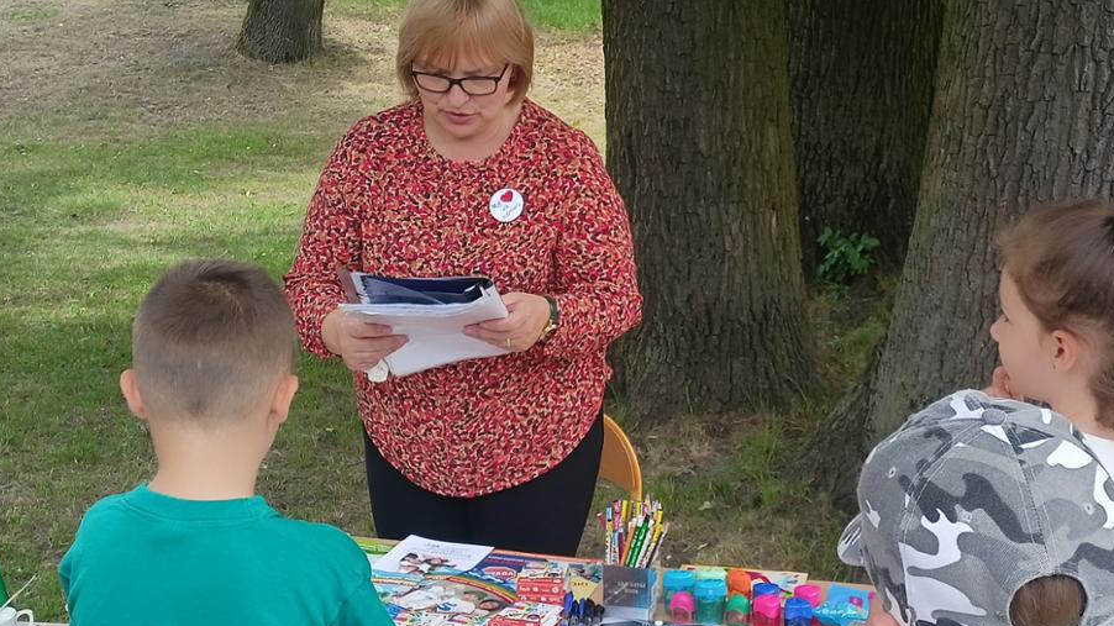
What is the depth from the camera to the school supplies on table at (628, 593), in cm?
263.3
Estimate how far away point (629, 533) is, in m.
2.693
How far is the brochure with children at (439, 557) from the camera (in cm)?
281.1
